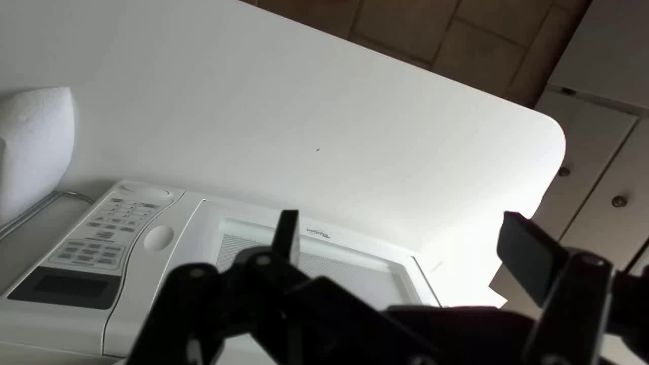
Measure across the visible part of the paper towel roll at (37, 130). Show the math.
True size ~ 16.2 cm
Endpoints: (37, 90), (37, 202)
Apparent size = 202 - 90 = 112 px
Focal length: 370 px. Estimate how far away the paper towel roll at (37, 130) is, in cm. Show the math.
Distance = focal length * true size / apparent size = 370 * 16.2 / 112 = 53.5 cm
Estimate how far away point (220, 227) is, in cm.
54.2
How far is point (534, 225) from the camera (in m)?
0.139
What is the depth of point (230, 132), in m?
0.571
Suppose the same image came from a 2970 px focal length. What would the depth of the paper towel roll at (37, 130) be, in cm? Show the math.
Distance = focal length * true size / apparent size = 2970 * 16.2 / 112 = 429.6 cm
